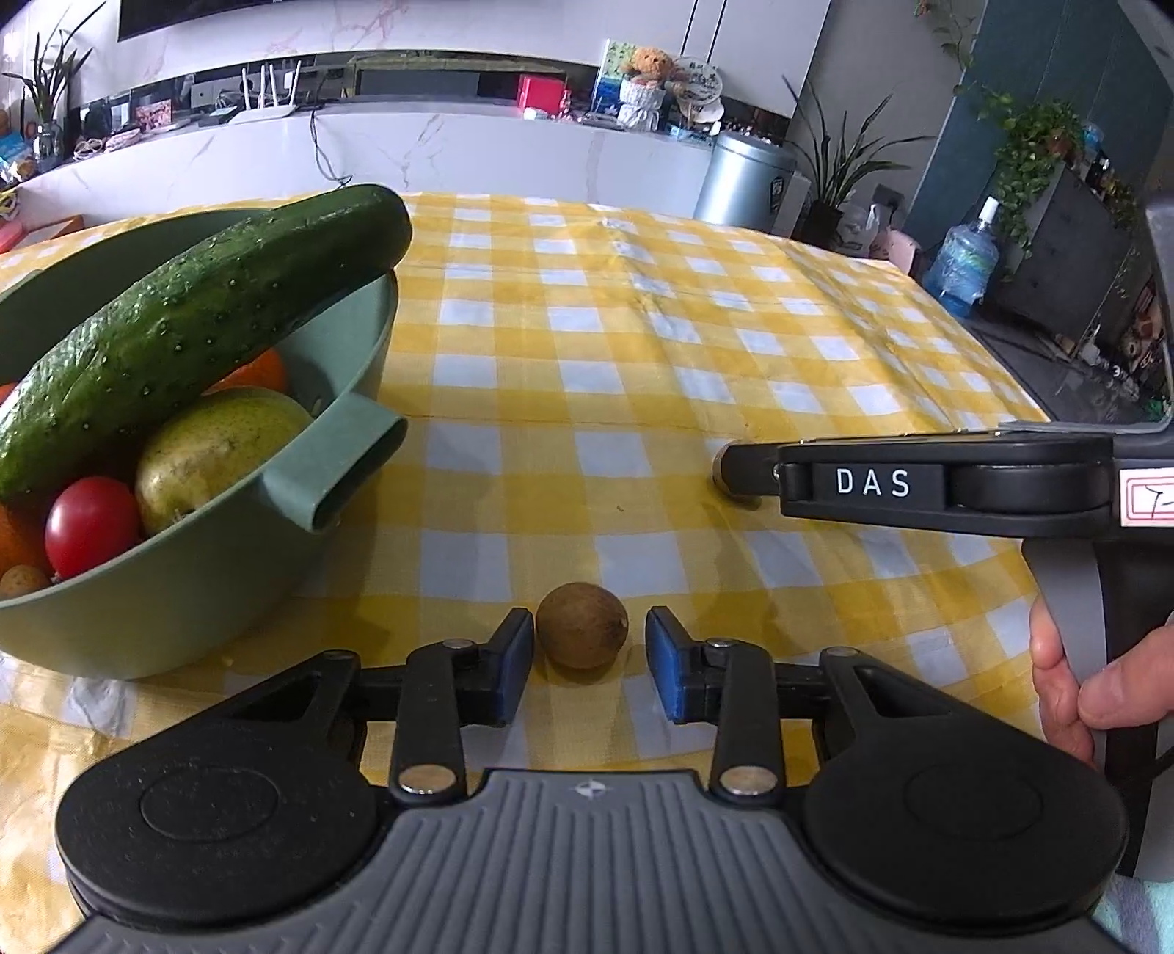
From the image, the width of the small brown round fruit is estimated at 2.7 cm.
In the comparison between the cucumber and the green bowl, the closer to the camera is the green bowl.
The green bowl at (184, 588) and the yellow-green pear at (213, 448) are 4.3 cm apart.
